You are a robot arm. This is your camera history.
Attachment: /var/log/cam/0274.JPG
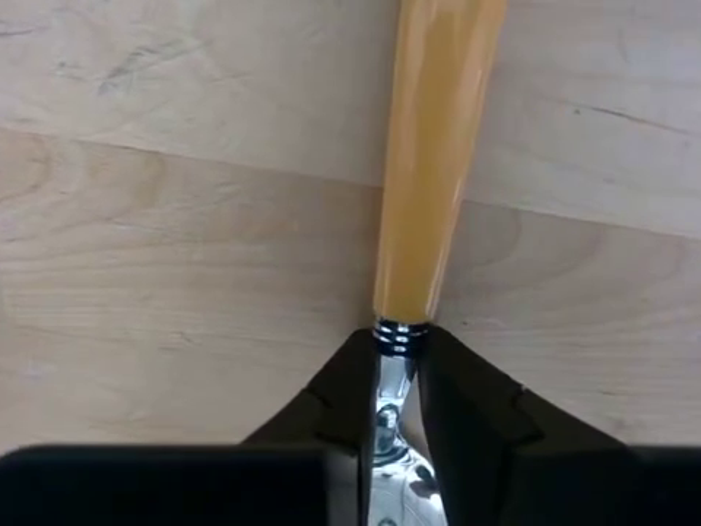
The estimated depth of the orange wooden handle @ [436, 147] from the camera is 0.073 m.
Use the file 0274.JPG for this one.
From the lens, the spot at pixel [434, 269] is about 0.081 m away.
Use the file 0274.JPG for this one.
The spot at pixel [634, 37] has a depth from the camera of 0.069 m.
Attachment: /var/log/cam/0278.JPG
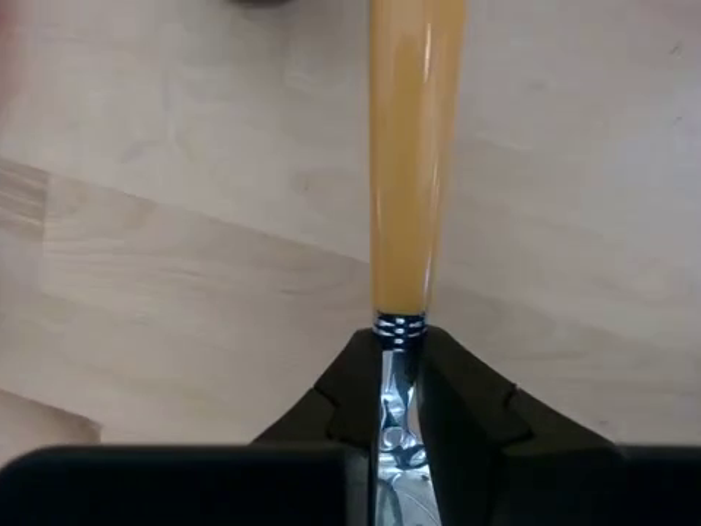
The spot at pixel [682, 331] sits 0.154 m from the camera.
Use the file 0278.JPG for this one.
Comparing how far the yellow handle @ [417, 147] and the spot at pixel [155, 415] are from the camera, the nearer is the yellow handle @ [417, 147].
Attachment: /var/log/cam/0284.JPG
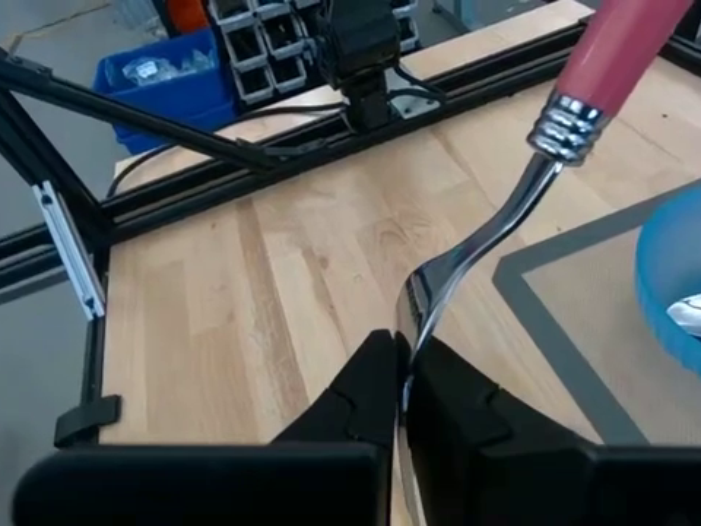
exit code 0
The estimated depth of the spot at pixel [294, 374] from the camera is 0.404 m.
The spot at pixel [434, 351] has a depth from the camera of 0.090 m.
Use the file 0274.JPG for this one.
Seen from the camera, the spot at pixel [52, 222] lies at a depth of 0.078 m.
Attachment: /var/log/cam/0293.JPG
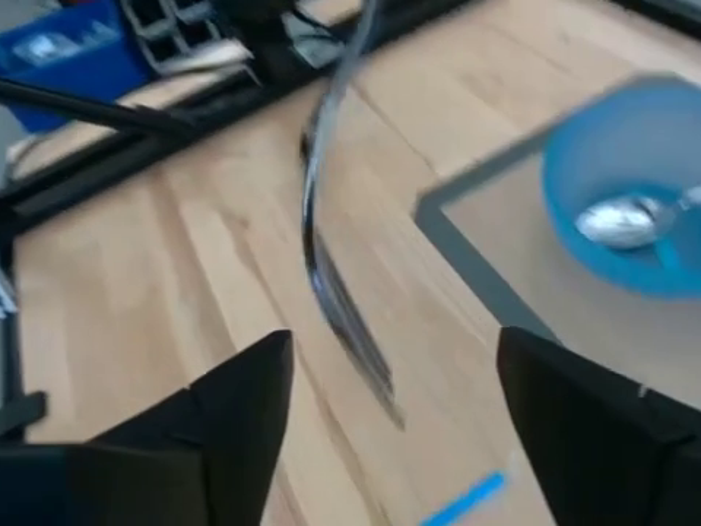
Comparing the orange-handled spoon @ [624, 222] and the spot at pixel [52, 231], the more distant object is the spot at pixel [52, 231].
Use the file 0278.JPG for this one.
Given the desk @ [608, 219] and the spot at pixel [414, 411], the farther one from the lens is the desk @ [608, 219].
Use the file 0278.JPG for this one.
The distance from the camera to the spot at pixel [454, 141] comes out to 0.149 m.
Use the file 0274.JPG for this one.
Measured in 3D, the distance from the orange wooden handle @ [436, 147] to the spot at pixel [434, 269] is 0.021 m.
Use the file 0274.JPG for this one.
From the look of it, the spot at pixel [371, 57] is 0.069 m from the camera.
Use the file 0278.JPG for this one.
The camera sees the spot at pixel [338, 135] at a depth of 0.153 m.
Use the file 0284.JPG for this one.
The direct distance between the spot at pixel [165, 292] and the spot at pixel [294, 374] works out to 0.189 m.
